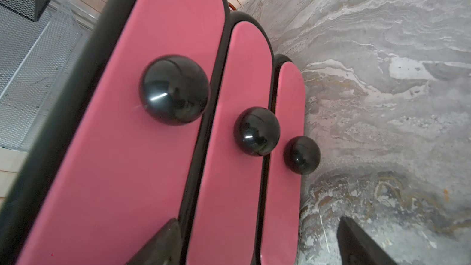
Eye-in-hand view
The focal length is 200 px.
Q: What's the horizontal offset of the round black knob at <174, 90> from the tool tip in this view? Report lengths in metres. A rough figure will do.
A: left 0.04
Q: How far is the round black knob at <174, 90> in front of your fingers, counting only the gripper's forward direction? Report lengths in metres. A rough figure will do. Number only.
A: 0.02
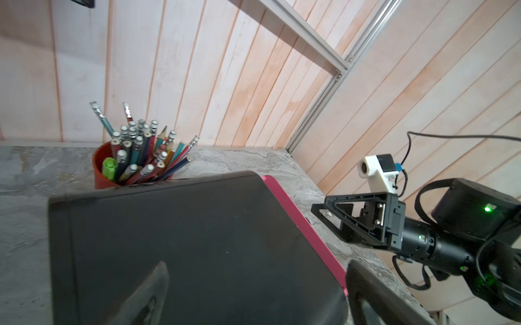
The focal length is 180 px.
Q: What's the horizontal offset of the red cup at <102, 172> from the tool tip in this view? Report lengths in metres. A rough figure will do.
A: left 0.18
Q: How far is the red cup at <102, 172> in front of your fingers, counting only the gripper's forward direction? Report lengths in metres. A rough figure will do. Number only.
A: 0.12
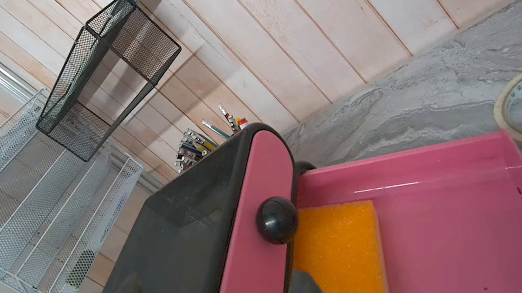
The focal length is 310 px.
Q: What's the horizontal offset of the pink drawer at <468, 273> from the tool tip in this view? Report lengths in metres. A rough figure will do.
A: right 0.17
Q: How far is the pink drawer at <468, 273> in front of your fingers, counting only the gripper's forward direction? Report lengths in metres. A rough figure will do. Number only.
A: 0.08
